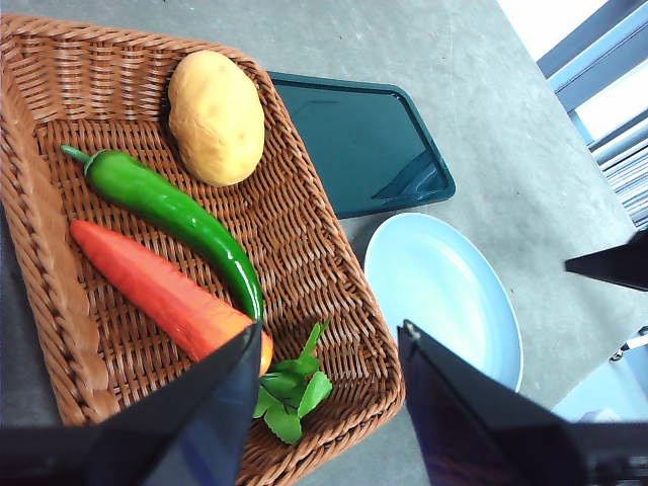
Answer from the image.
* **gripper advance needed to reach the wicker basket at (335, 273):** 0.183m
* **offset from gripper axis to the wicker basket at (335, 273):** 0.003m to the right, 0.062m down
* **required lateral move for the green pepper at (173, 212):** left
